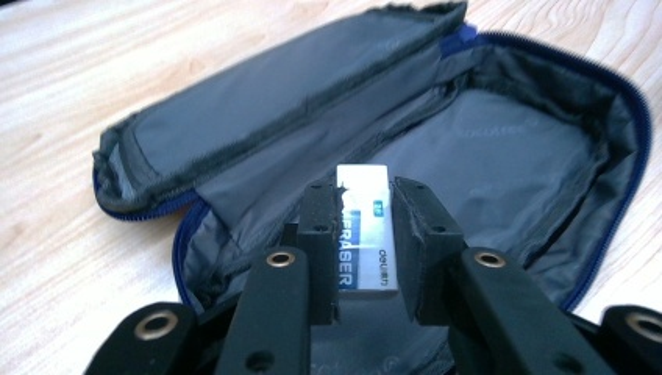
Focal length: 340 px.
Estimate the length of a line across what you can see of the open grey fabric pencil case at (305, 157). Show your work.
Actual span ≈ 25.5 cm
Edge pixels: (94, 159), (646, 155)
Span in the image = sqrt((646 - 94)^2 + (159 - 155)^2) = 552 px
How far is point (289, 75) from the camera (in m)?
0.18
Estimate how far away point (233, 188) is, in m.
0.15
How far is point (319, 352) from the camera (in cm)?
13.7
